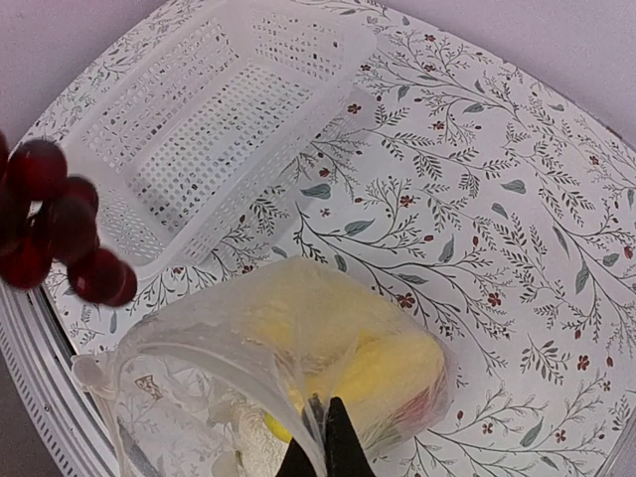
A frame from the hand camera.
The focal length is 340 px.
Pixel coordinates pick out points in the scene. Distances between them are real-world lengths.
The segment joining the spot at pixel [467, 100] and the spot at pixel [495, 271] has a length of 226 millimetres.
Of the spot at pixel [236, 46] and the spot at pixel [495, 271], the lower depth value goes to the spot at pixel [495, 271].
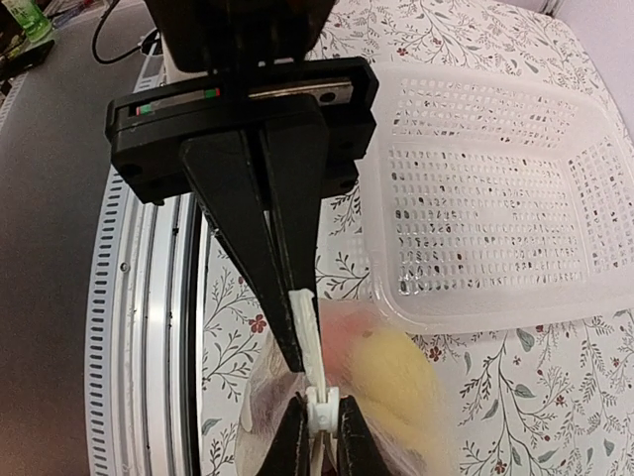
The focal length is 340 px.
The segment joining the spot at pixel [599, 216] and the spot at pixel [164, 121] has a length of 476 millimetres.
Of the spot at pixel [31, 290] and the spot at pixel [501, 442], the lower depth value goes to the spot at pixel [501, 442].
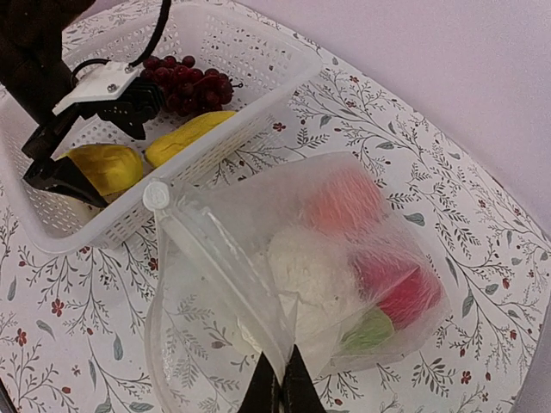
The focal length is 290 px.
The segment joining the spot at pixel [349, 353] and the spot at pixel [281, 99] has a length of 243 millimetres.
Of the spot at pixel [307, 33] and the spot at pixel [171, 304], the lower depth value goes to the spot at pixel [171, 304].
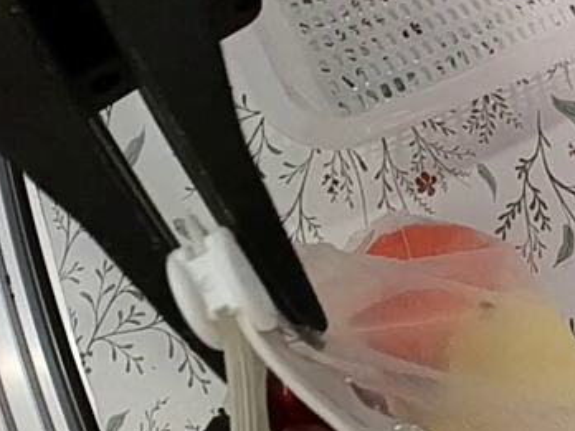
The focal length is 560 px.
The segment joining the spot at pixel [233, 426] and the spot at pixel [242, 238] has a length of 29 millimetres.
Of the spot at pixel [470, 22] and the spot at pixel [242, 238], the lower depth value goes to the spot at pixel [242, 238].
